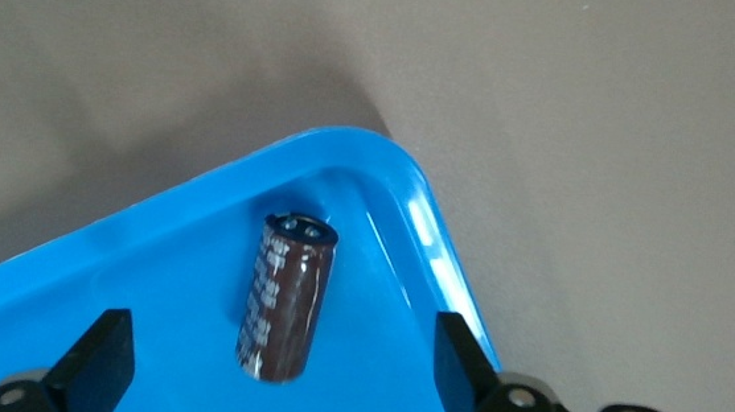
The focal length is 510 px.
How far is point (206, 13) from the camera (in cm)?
19.4
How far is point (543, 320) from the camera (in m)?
0.234
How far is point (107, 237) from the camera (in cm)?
17.8
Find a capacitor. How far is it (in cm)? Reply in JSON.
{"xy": [286, 296], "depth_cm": 19.0}
